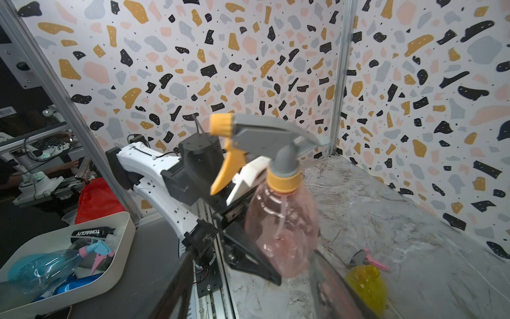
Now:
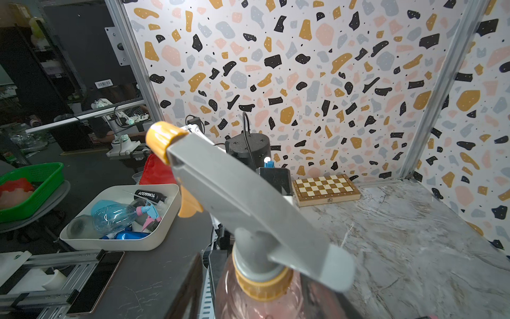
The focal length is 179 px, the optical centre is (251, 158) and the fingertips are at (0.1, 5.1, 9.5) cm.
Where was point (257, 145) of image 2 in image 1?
[208, 141]
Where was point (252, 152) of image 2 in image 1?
[205, 148]
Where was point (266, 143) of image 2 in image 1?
[216, 140]
